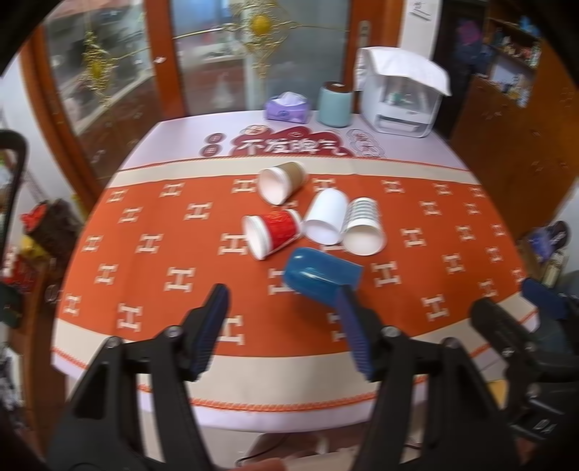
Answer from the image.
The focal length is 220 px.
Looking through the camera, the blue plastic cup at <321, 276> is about 28.8 centimetres away.
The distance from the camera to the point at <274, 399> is 23.5 centimetres.
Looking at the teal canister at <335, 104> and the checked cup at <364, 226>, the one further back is the teal canister.
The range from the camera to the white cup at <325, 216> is 35.5 centimetres.
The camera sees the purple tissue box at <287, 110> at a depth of 64.1 centimetres.
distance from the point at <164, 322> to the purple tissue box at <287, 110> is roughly 66.0 centimetres
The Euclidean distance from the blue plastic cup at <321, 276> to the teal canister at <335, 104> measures 55.6 centimetres.
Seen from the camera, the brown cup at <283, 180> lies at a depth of 39.4 centimetres.
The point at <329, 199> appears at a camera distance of 38.2 centimetres.
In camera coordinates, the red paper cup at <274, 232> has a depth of 33.3 centimetres.
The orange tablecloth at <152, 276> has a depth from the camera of 33.9 centimetres.
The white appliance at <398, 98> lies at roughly 56.2 centimetres from the camera.
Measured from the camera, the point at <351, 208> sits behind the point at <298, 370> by 12.5 centimetres.
